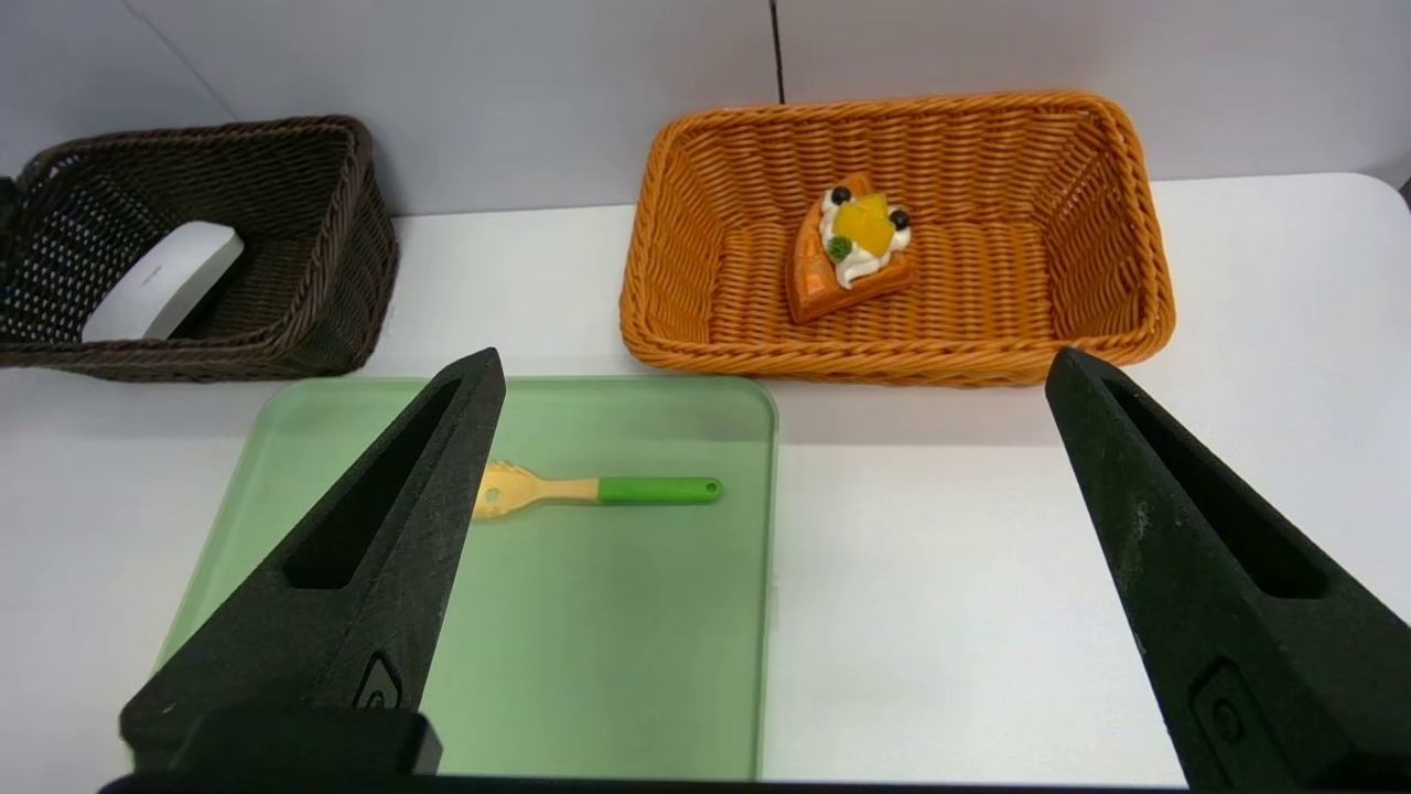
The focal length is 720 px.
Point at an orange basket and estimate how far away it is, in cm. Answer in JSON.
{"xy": [1011, 172], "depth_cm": 47.3}
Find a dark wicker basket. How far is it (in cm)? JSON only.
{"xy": [271, 178], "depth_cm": 55.0}
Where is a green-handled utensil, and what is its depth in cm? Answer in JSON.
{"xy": [512, 489], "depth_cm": 45.7}
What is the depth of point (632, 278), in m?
0.426
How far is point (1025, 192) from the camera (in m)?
0.479
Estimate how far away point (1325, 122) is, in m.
0.453
